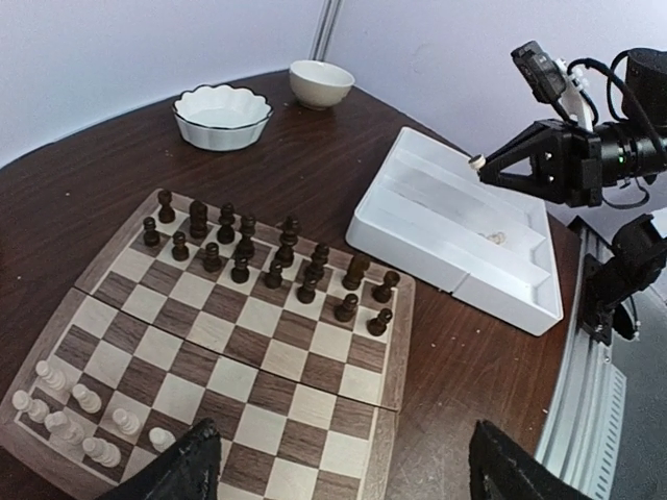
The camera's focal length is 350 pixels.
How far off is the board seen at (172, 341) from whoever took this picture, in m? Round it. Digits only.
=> 0.24
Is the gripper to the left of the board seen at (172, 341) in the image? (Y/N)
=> N
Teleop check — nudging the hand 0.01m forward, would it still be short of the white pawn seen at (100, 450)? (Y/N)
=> Y
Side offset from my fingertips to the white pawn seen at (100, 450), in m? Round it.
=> 0.14 to the left
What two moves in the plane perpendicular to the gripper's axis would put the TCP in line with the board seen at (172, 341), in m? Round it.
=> 0.13 to the left / 0.07 down
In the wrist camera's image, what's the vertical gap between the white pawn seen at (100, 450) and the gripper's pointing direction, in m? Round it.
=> 0.07 down
